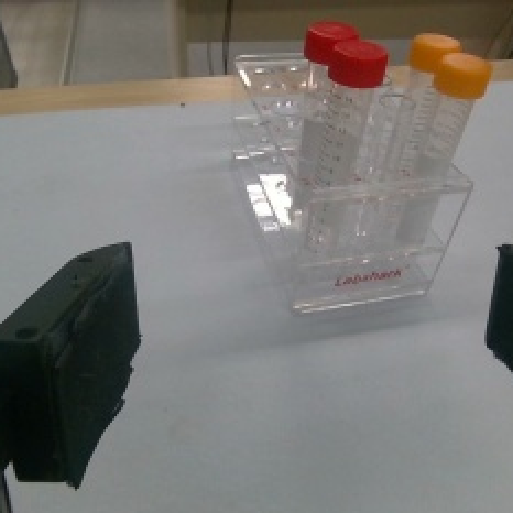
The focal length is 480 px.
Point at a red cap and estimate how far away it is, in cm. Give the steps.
Location: (359, 58)
Edge pixels: (331, 63), (386, 63)
Apparent span = 386 - 331 = 55 px
Physical span: about 2.0 cm
Distance from the camera = focal length * physical span / apparent span = 480 * 2.0 / 55 = 17.5 cm
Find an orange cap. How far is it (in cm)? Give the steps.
Location: (463, 73)
Edge pixels: (440, 68), (486, 84)
Apparent span = sqrt((486 - 440)^2 + (84 - 68)^2) = 49 px
Physical span: about 1.8 cm
Distance from the camera = focal length * physical span / apparent span = 480 * 1.8 / 49 = 17.6 cm
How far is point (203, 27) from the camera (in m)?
1.468
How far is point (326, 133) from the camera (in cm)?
19.6
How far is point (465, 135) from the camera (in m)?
0.402
